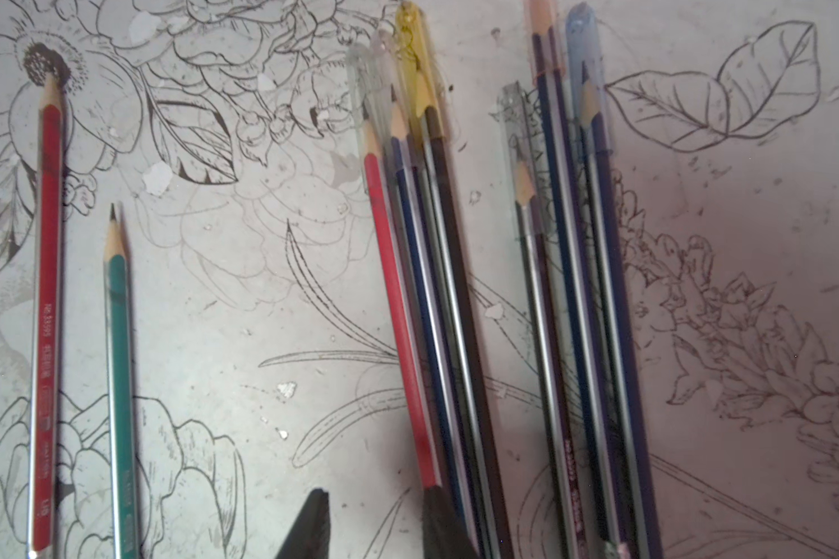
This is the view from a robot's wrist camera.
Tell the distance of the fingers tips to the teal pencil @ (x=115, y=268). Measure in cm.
11.7cm.
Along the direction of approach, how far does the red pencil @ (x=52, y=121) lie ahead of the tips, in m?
0.091m.
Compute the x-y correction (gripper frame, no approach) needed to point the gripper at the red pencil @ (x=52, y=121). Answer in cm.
Left by 12.2cm, up by 7.9cm.
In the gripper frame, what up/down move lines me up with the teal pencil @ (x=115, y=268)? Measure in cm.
Up by 3.6cm.
